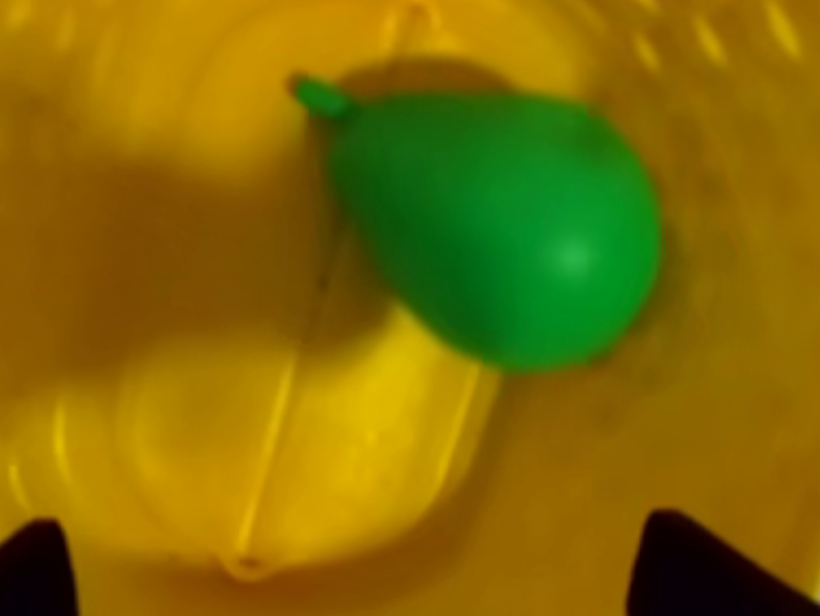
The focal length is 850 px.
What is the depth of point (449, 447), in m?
0.244
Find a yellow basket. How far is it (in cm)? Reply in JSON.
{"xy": [107, 349], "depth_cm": 21.7}
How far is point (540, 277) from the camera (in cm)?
16.3
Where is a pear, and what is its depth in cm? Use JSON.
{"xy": [492, 186], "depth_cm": 16.2}
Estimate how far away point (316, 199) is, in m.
0.218
